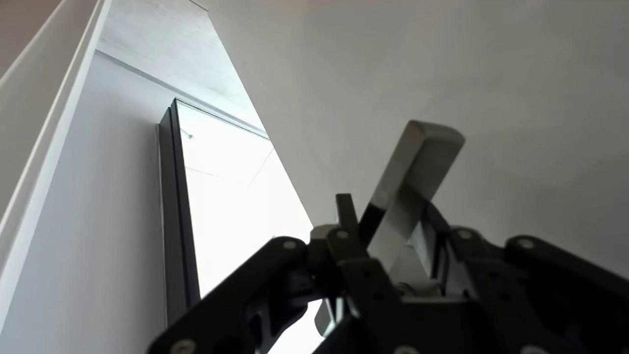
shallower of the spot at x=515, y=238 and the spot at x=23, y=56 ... spot at x=515, y=238
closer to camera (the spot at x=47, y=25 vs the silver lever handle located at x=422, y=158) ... silver lever handle located at x=422, y=158
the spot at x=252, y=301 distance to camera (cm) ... 10
